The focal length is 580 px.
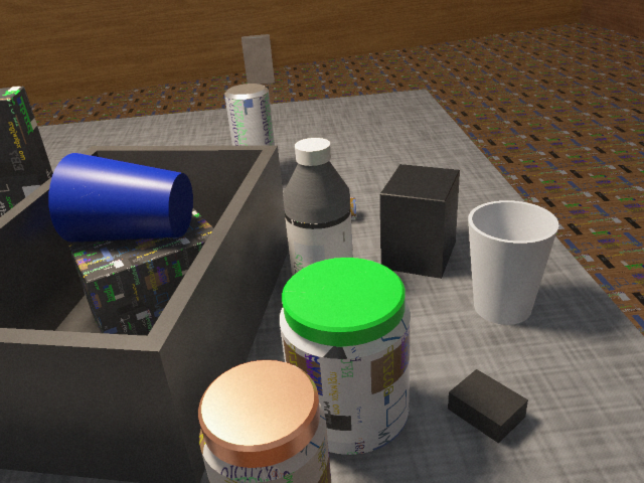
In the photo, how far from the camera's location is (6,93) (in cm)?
51.6

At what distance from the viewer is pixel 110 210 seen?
1.561ft

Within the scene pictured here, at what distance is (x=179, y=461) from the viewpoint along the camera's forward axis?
370 mm

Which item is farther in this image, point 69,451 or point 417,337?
point 417,337

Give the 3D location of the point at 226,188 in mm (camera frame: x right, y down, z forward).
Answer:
(-97, -54, 594)

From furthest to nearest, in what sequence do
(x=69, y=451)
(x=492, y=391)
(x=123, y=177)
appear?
1. (x=123, y=177)
2. (x=492, y=391)
3. (x=69, y=451)

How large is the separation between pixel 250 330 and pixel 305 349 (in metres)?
0.15

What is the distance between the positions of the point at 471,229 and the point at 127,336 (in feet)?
0.92

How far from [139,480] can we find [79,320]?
20.6 cm

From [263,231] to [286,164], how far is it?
0.32 m

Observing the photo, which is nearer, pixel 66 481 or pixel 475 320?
pixel 66 481

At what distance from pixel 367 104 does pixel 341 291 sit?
0.73 meters

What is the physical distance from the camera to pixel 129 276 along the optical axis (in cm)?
47.5

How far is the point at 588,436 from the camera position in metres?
0.40

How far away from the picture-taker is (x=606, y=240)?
5.731 ft

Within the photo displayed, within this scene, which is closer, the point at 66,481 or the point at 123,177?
the point at 66,481

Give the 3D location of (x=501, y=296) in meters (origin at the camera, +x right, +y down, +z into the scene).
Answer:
(0.150, 0.046, 0.484)

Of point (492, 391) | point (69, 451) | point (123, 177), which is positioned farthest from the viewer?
point (123, 177)

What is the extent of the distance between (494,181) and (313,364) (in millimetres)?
471

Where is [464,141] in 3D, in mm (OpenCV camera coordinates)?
(211, -149, 860)

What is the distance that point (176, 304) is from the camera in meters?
0.36

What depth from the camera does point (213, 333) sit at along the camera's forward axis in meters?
0.41

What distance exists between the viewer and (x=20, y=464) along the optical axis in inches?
15.76
